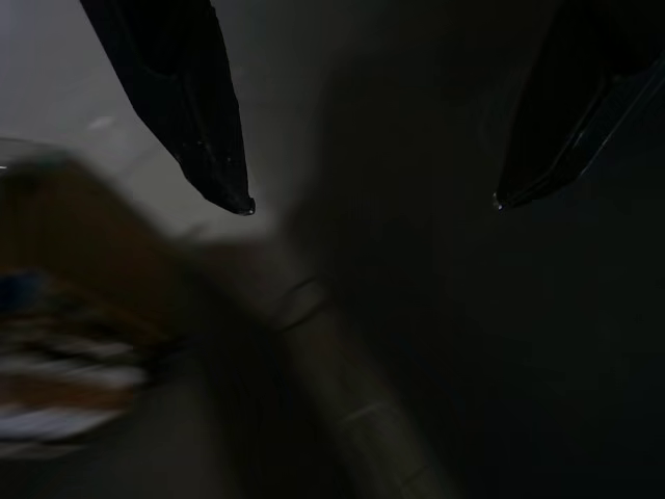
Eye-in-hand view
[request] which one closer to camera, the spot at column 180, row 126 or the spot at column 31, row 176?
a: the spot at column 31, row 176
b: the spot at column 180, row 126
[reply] b
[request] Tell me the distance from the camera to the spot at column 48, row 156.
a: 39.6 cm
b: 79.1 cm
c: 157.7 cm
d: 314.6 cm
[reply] b
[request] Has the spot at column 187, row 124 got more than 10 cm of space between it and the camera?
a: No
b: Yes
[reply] a
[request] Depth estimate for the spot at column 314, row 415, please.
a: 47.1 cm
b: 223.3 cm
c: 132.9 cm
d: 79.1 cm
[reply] d
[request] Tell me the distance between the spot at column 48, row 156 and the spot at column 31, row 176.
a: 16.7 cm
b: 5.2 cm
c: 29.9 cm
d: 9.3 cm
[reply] b
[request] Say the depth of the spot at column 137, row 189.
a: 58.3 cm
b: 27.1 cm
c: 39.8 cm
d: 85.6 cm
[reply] d
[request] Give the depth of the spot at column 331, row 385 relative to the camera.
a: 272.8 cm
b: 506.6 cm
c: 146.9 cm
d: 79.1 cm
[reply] d
